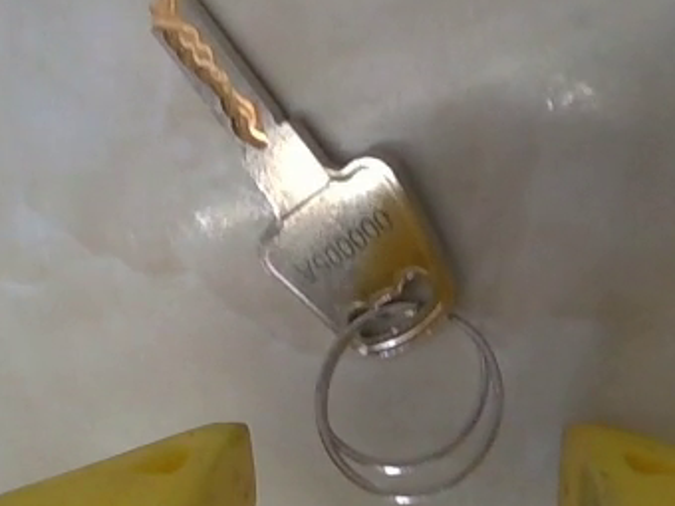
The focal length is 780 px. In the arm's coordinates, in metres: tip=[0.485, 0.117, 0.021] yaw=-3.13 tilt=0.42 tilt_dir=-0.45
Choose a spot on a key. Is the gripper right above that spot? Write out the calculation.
Key: at (350, 243)
Going straight down, the gripper lands at: (431, 421)
Gap right in the picture ~ -0.010 m
Gap up in the picture ~ 0.024 m
Picture right, in the arm's axes = (cos(yaw), sin(yaw)) = (cos(-3.13), sin(-3.13)) = (-1.000, -0.012)
Picture up, in the arm's axes = (-sin(yaw), cos(yaw)) = (0.012, -1.000)
Move = gap right * picture right + gap up * picture up = -0.010 * (-1.000, -0.012) + 0.024 * (0.012, -1.000) = (0.010, -0.024) m
New position = tip + move = (0.485, 0.117) + (0.010, -0.024) = (0.495, 0.093) m
Length of the move = sqrt(0.010**2 + (-0.024)**2) = 0.026 m
Lined up (within 0.02 m)? 0.026 >= 0.02, so no
